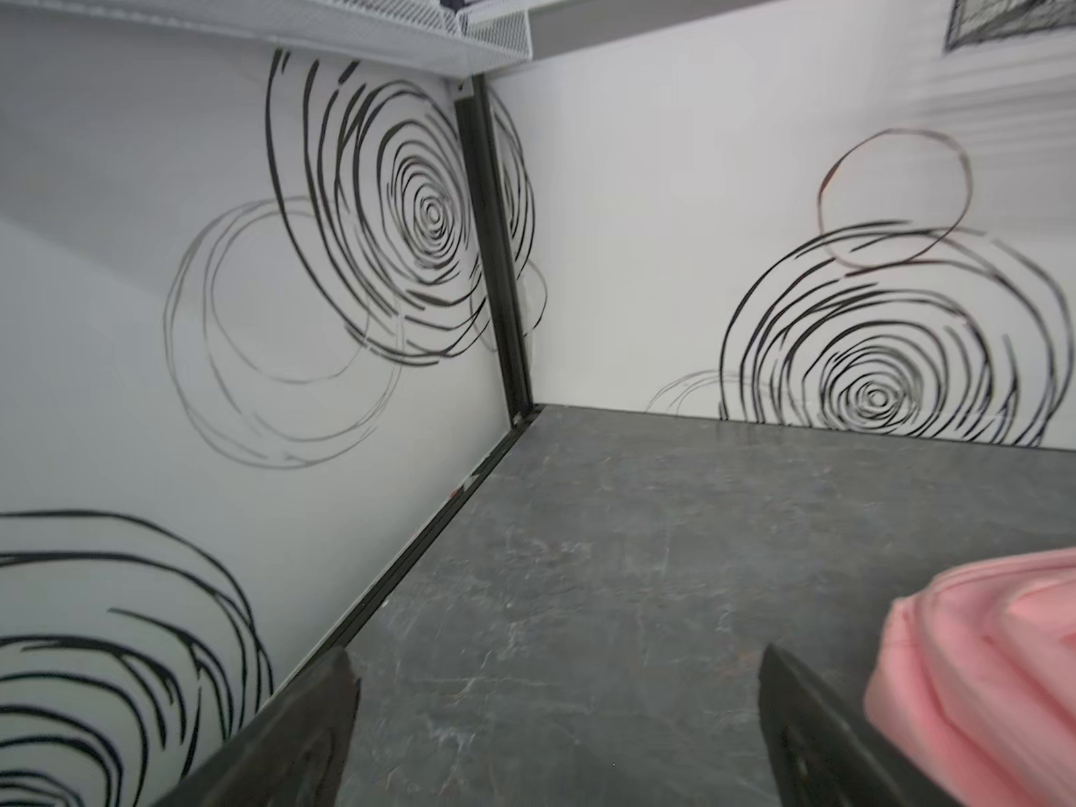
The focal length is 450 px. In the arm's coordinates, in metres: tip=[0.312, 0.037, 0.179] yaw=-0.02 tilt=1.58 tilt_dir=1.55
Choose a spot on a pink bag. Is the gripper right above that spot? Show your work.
Pink bag: at (1041, 682)
Where the gripper would land: below the image
Error right in the image ≈ 0.184 m
Error up in the image ≈ 0.050 m
Image right, in the arm's axes = (cos(yaw), sin(yaw)) = (cos(-0.02), sin(-0.02)) = (1.000, -0.020)
Image up, in the arm's axes = (-sin(yaw), cos(yaw)) = (0.020, 1.000)
Move = error right * image right + error up * image up = 0.184 * (1.000, -0.020) + 0.050 * (0.020, 1.000) = (0.185, 0.046) m
Goal = tip + move = (0.312, 0.037) + (0.185, 0.046) = (0.497, 0.083) m
Length of the move = sqrt(0.185^2 + 0.046^2) = 0.191 m
Lined up (within 0.02 m)? 0.191 >= 0.02, so no
